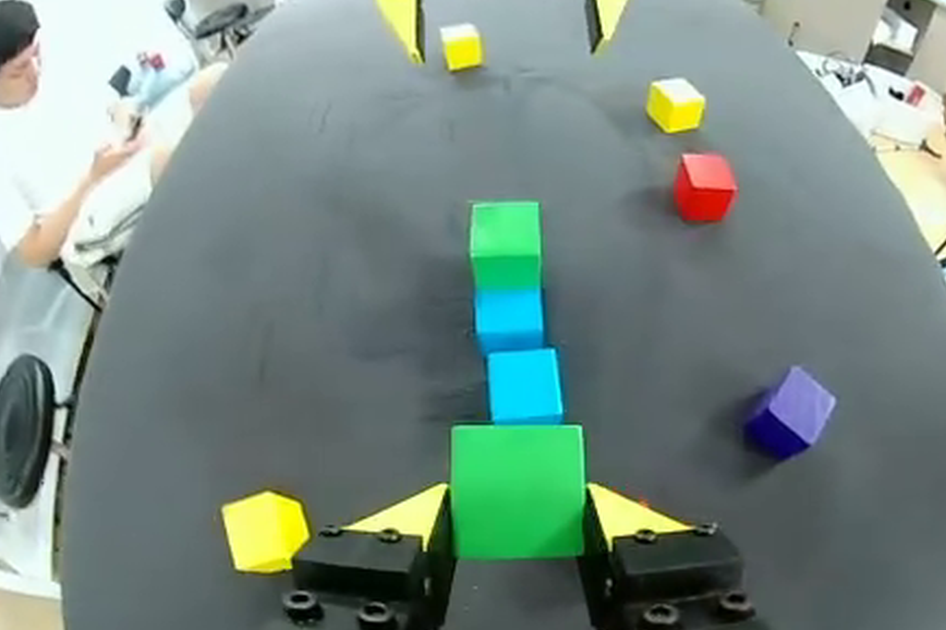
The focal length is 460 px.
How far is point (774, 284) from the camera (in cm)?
25.0
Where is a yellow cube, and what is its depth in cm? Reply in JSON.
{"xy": [262, 530], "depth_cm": 16.6}
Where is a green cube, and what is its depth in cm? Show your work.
Location: (515, 485)
Edge pixels: (447, 492), (587, 492)
Span in pixels = 587 − 447 = 140 px
True span ≈ 3.2 cm
Depth = focal length × true span ÷ span in pixels = 460 × 3.2 ÷ 140 = 10.5 cm
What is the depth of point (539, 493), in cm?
9.8
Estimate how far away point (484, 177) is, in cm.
29.9
